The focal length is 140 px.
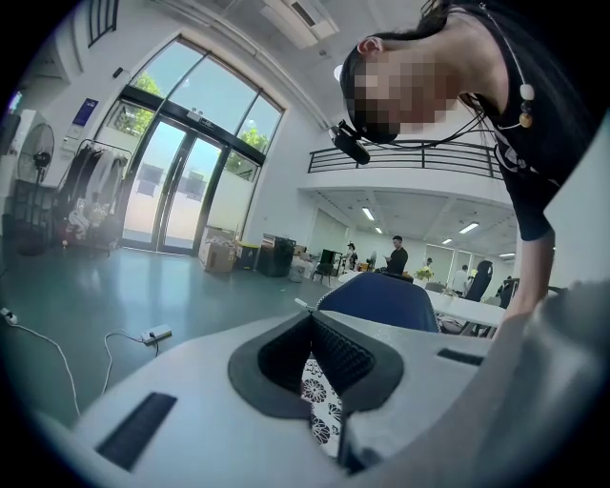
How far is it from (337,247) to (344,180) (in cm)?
385.2

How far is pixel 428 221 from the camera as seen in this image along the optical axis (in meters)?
3.712

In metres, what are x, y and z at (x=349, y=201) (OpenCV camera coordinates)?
(1.388, -1.295, 4.515)

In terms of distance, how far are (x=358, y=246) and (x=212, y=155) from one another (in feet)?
22.174

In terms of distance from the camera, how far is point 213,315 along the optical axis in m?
1.059

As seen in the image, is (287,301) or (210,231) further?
(210,231)

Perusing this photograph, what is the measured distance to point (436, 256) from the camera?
524.1 cm

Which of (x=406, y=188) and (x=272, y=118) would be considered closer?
(x=406, y=188)

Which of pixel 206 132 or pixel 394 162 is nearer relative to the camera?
pixel 206 132

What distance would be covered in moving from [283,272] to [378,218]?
3.973 meters

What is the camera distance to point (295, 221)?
13.514ft

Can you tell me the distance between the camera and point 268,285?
230.4 cm

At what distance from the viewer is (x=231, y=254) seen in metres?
2.263

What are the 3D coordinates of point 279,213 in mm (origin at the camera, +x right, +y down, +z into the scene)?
(-693, -721, 3607)

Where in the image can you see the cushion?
(319,409)

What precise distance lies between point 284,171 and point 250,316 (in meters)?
3.331

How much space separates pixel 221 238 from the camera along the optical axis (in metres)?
2.302

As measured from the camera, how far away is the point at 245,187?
3027 millimetres
